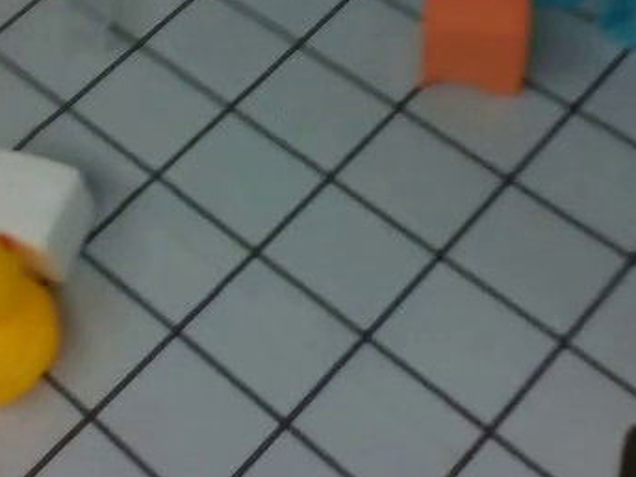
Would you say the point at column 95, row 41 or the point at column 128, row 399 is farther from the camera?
the point at column 95, row 41

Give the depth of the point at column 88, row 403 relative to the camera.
about 0.365 meters

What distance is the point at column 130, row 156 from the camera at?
about 0.419 meters

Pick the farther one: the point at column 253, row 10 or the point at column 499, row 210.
the point at column 253, row 10

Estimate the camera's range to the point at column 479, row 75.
about 0.422 meters

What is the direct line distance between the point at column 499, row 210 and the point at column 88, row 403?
about 0.155 meters

